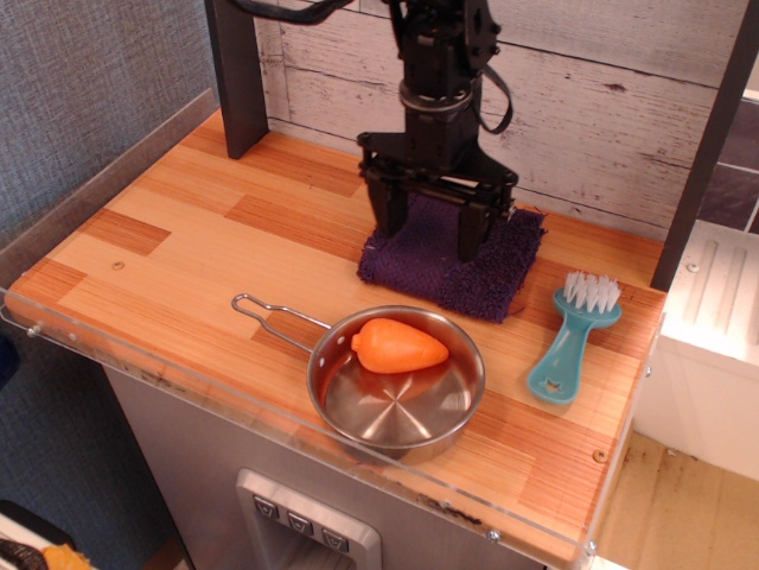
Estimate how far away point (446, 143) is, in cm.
39.7
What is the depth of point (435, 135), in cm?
39.7
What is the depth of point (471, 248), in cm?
43.6
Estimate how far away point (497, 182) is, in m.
0.403
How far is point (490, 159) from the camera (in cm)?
41.8
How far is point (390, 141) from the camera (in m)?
0.435
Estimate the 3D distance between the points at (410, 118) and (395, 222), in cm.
8.9
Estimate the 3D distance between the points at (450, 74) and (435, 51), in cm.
1.4
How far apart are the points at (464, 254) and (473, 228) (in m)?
0.025
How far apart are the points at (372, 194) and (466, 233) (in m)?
0.064
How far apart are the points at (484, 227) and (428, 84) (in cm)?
9.1
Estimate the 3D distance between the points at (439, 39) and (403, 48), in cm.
2.2
